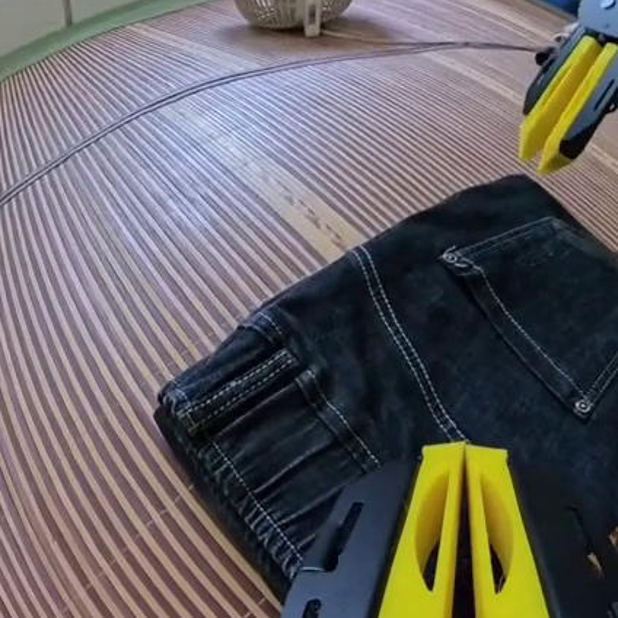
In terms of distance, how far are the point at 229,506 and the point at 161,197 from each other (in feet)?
1.10

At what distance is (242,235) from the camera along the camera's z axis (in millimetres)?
388

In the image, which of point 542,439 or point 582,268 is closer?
point 542,439

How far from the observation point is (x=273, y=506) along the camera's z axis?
0.662ft

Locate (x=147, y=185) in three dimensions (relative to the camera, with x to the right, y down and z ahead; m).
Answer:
(-0.179, -0.140, 0.452)

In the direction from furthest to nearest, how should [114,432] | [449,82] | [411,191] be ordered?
[449,82]
[411,191]
[114,432]

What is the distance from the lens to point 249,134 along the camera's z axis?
1.674 feet

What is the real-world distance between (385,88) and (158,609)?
0.69 m

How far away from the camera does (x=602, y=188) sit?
0.48 meters

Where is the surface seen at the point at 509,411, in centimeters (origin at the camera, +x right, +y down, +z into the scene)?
(13.1, 6.3, 24.1)

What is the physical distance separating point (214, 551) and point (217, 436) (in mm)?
75

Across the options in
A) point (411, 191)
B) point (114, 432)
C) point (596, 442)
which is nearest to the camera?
point (596, 442)

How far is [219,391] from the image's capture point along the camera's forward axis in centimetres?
23.2

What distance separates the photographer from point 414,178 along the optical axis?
0.45 meters

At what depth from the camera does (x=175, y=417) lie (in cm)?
22.9

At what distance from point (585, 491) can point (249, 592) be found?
22.2cm

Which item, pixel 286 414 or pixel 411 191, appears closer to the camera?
pixel 286 414

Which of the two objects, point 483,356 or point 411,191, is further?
point 411,191

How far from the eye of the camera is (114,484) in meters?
0.25

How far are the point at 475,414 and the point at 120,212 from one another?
0.40 metres

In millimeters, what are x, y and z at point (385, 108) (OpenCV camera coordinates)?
(86, -288, 566)

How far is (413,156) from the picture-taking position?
0.48 meters

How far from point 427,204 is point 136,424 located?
0.33m
